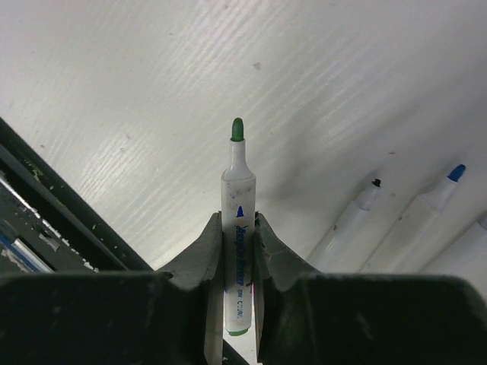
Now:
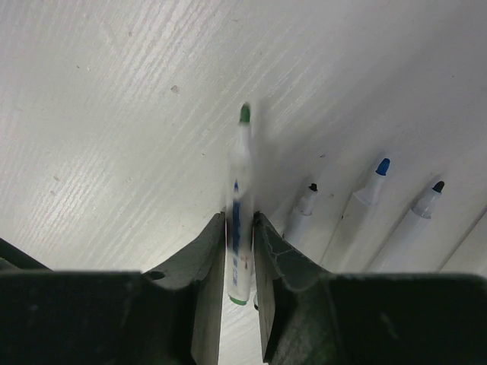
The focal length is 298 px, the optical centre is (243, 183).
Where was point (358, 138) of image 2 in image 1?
[435, 138]
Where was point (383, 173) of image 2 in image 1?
[456, 180]
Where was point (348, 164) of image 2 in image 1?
[418, 165]
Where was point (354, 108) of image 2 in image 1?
[438, 107]
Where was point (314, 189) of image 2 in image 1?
[377, 185]
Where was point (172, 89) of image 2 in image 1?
[255, 65]
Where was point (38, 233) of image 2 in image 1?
[101, 187]
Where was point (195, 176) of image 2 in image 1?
[260, 154]
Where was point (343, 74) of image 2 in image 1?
[433, 70]
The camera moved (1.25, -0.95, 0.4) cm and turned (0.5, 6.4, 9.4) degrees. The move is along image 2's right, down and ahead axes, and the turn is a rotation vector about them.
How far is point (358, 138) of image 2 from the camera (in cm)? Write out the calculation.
In image 1: (435, 138)
Lens distortion: small
With the camera's turn undone = (435, 138) rotated by (-0.5, -6.4, -9.4) degrees = (382, 117)
Parallax in x = 382 − 358 = 24 px
Pixels from centre = 382 − 243 = 139 px
Depth = (focal length × move right − pixels from centre × move ahead) ÷ parallax = (298 × 1.25 − 139 × 0.4) ÷ 24 = (372.5 − 55.6) ÷ 24 = 316.9 ÷ 24 = 13.2 cm
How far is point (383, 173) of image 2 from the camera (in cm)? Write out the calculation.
In image 1: (456, 180)
Lens distortion: small
With the camera's turn undone = (456, 180) rotated by (-0.5, -6.4, -9.4) degrees = (406, 153)
Parallax in x = 406 − 383 = 23 px
Pixels from centre = 406 − 243 = 163 px
Depth = (focal length × move right − pixels from centre × move ahead) ÷ parallax = (298 × 1.25 − 163 × 0.4) ÷ 23 = (372.5 − 65.2) ÷ 23 = 307.3 ÷ 23 = 13.4 cm
